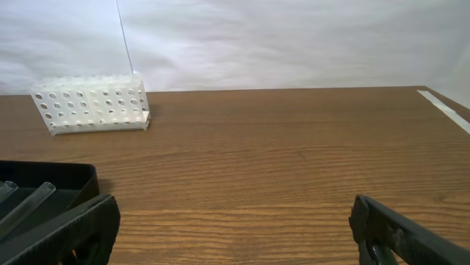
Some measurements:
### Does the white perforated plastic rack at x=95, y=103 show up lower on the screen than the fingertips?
No

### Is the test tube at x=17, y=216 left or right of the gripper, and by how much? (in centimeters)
Left 27.6 cm

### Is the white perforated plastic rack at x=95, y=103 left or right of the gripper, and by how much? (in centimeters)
Left 27.0 cm

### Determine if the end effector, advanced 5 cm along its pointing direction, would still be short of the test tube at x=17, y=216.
Yes

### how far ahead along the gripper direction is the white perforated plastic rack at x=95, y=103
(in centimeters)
~30.4 cm

